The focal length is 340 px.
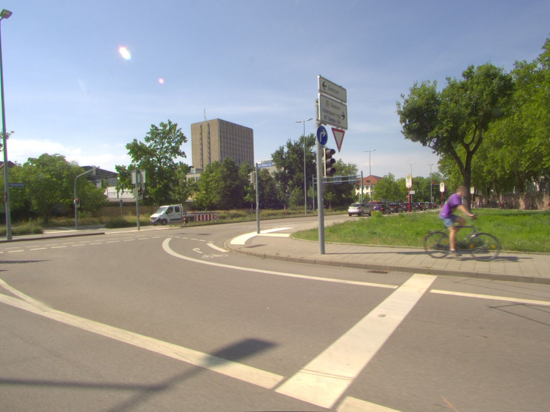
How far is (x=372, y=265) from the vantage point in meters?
8.63

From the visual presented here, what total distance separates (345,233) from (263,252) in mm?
4534

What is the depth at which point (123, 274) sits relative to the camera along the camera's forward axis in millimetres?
8232

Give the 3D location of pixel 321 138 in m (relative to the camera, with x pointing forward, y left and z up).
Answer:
(10.32, -1.42, 1.97)

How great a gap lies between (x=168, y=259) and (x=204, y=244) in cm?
366

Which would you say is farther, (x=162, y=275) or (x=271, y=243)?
(x=271, y=243)

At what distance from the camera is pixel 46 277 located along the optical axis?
7.94 m

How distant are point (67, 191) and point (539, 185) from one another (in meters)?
76.1

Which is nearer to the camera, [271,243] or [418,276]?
[418,276]

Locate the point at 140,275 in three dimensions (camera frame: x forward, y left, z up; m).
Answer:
(8.12, 3.21, -1.61)

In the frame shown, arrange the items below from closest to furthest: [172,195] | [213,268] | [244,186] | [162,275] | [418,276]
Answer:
1. [418,276]
2. [162,275]
3. [213,268]
4. [172,195]
5. [244,186]

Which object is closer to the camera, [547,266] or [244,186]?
[547,266]

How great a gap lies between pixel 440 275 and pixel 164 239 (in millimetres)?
12335

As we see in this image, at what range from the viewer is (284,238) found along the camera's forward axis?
49.1ft

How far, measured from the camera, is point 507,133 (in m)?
43.0

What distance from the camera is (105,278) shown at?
784 centimetres

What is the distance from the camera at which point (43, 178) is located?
3628 centimetres

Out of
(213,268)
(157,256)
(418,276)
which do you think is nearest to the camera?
(418,276)

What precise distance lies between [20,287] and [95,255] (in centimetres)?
467

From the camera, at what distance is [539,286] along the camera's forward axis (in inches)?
258

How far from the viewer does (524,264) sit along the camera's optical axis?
26.1 feet

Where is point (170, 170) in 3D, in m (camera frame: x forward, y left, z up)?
(53.78, 16.52, 5.42)

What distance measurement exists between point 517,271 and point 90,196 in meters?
45.8
